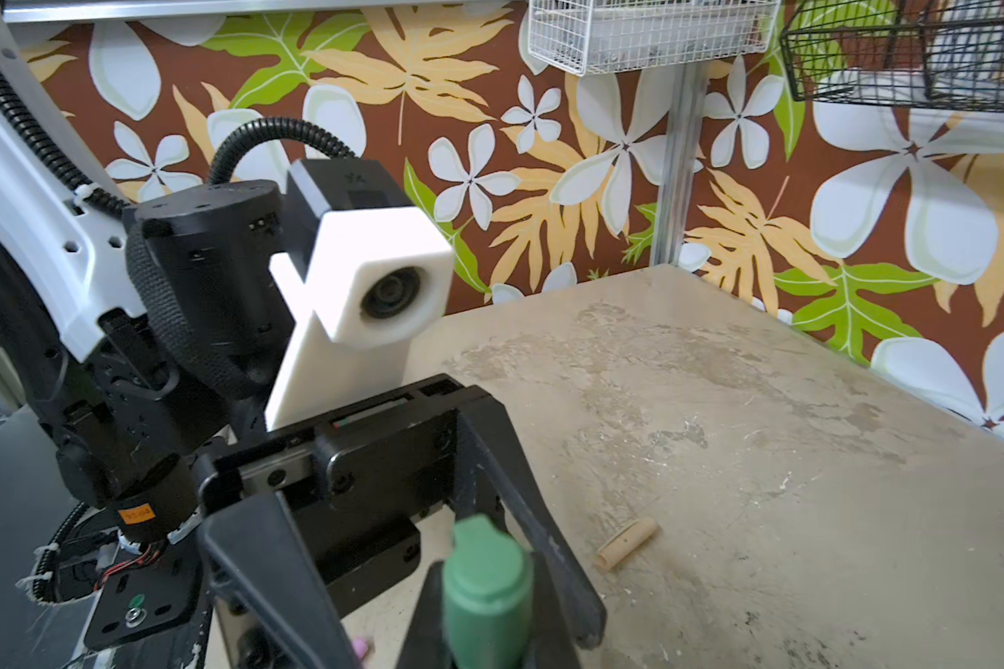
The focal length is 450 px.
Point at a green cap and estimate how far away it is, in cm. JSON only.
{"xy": [490, 567], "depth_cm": 6.1}
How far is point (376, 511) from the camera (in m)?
0.17
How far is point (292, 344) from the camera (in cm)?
13.6
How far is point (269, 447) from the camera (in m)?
0.15
